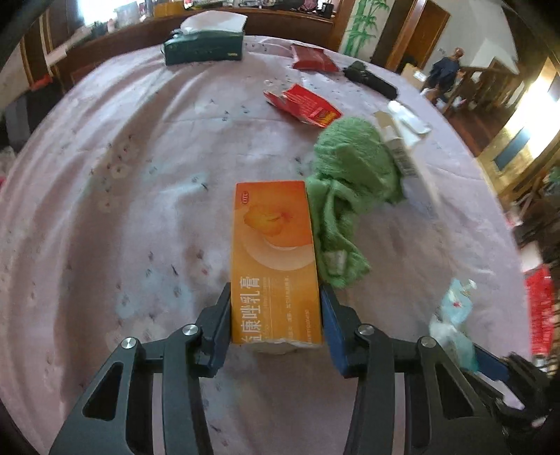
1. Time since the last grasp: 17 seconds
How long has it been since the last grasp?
17 seconds
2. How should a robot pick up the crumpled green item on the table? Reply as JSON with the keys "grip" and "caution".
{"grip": "pinch a raised fold gently from above", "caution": "it looks soft and may change shape when squeezed"}
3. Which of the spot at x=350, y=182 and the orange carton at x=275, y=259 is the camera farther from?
the spot at x=350, y=182
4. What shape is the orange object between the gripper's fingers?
It is a flat-faced rectangle, taller than it is wide.
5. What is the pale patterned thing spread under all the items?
A floral tablecloth
